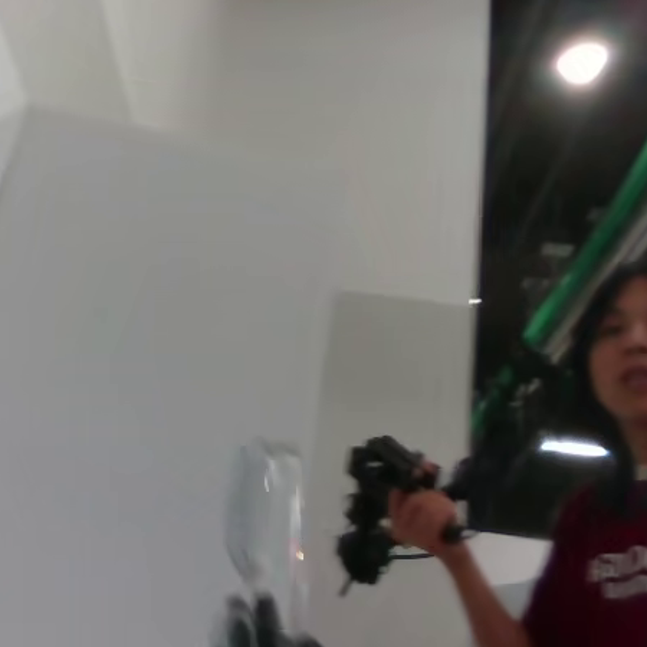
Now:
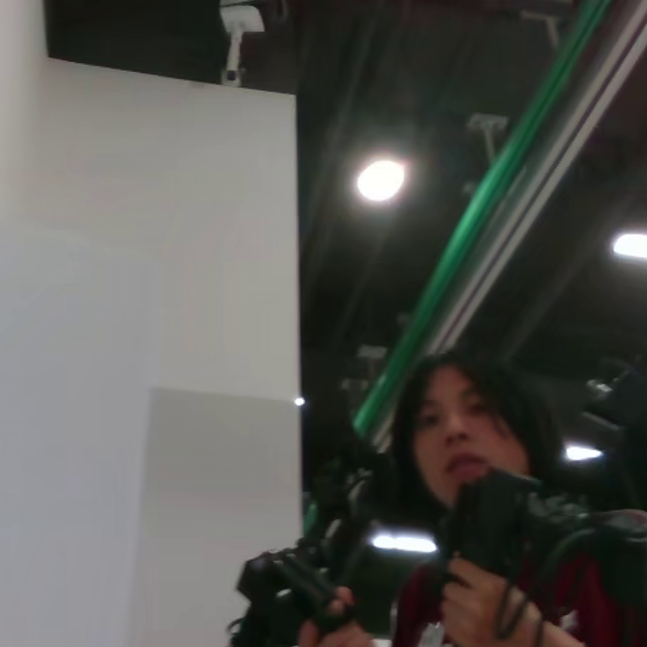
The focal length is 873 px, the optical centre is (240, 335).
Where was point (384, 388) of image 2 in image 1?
[568, 288]
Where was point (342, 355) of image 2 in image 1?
[524, 253]
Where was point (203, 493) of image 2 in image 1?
[375, 390]
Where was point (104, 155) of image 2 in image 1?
[287, 49]
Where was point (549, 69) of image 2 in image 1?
out of view
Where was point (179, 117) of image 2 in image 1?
[364, 5]
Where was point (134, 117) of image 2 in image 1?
[318, 7]
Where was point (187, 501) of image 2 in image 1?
[359, 396]
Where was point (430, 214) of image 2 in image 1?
[636, 99]
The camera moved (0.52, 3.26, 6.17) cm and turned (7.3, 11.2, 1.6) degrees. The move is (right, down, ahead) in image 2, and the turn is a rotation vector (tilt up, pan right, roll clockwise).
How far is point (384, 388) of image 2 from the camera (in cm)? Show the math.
In image 1: (568, 288)
Lens distortion: small
With the camera's turn undone = (568, 288) rotated by (-7.3, -11.2, -1.6) degrees = (385, 393)
Shift in y = 393 − 388 = 5 px, too small to triangulate
Depth ≈ 616.9 cm
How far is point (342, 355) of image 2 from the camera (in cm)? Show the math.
In image 1: (524, 253)
Lens distortion: small
With the camera's turn undone = (524, 253) rotated by (-7.3, -11.2, -1.6) degrees = (343, 361)
Shift in y = 361 − 355 = 6 px, too small to triangulate
Depth ≈ 700.6 cm
